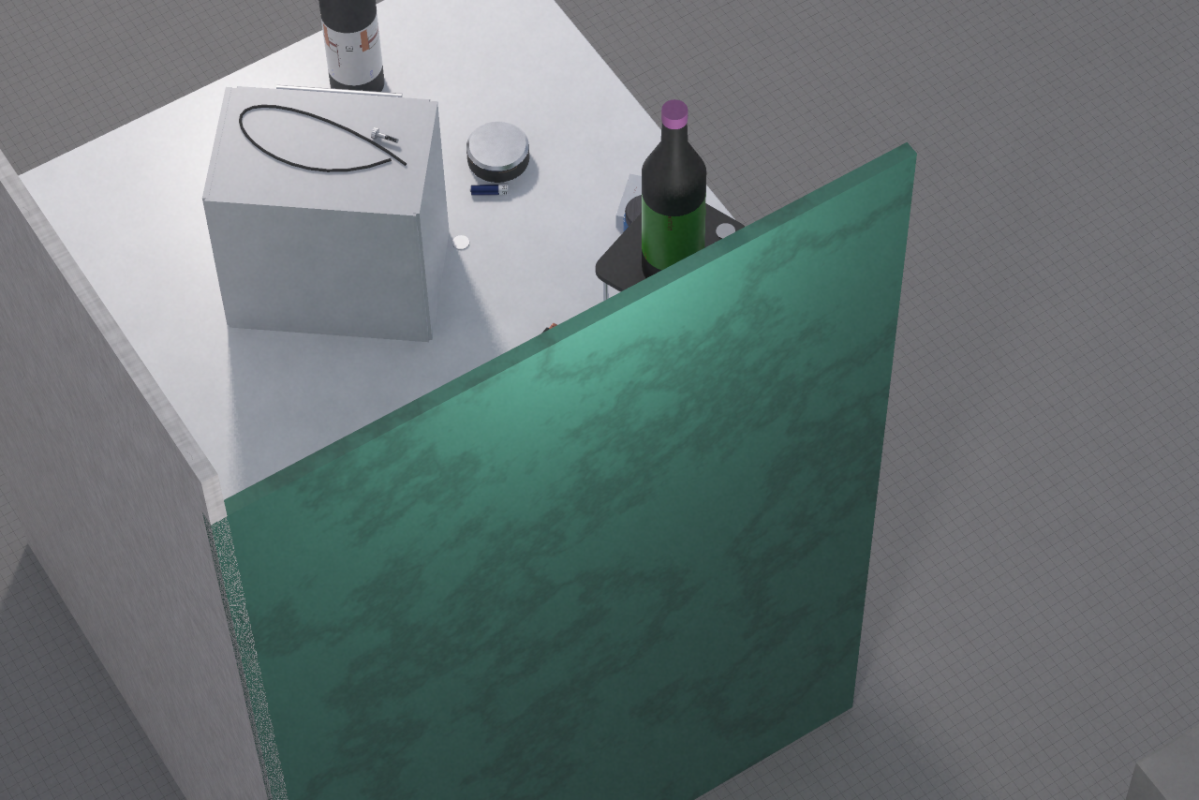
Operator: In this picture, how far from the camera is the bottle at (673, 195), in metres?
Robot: 3.60 meters
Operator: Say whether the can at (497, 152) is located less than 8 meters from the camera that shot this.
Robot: Yes
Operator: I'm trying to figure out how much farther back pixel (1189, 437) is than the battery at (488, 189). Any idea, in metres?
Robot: 0.80 meters
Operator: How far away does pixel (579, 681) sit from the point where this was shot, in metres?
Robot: 4.13 meters
